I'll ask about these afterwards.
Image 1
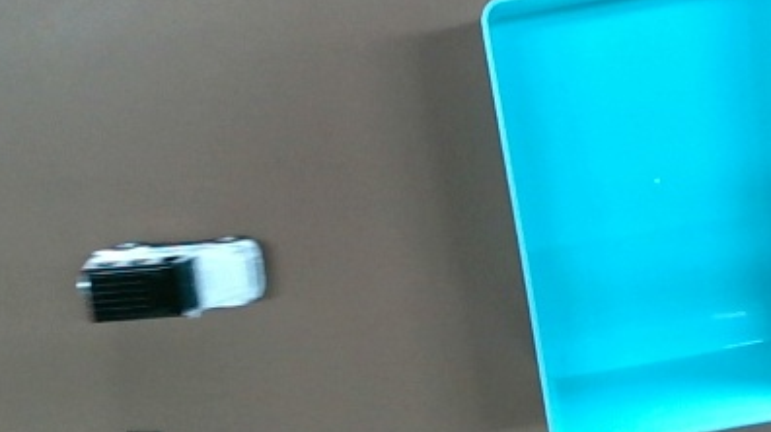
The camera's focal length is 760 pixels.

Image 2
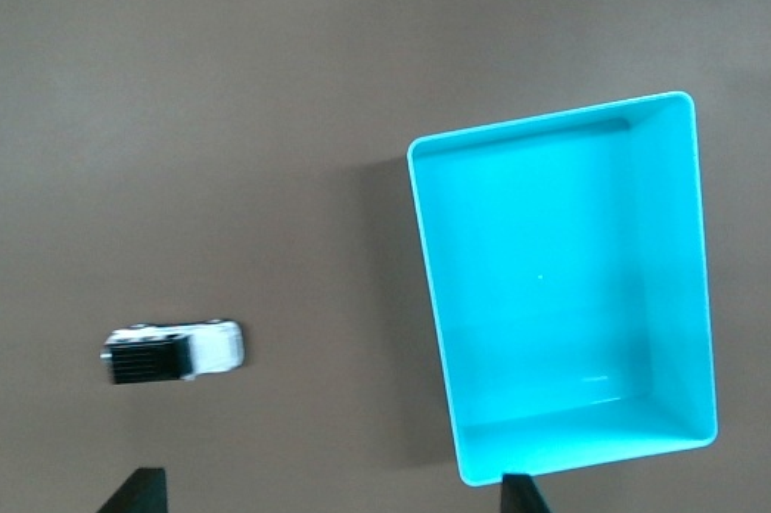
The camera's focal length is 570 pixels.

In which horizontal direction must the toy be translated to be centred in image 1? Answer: Right.
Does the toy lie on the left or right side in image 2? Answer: Left.
